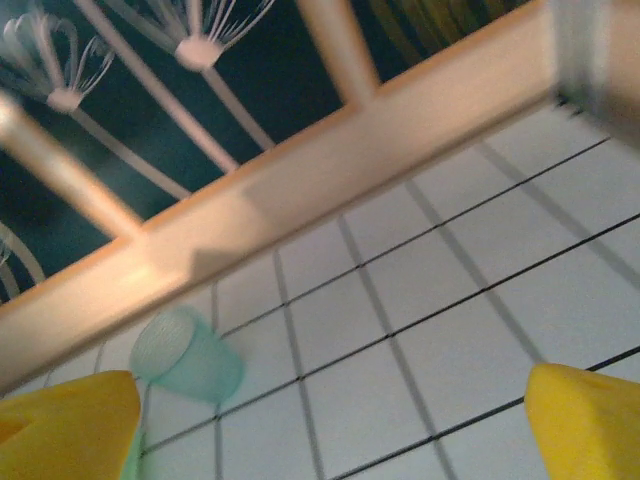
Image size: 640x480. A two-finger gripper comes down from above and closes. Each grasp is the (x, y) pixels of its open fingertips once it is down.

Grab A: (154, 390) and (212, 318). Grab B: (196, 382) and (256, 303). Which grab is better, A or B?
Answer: A

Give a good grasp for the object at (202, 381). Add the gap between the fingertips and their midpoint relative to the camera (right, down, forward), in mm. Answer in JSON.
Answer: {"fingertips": [[153, 394], [212, 316]], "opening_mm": 90, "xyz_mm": [-134, 109, 390]}

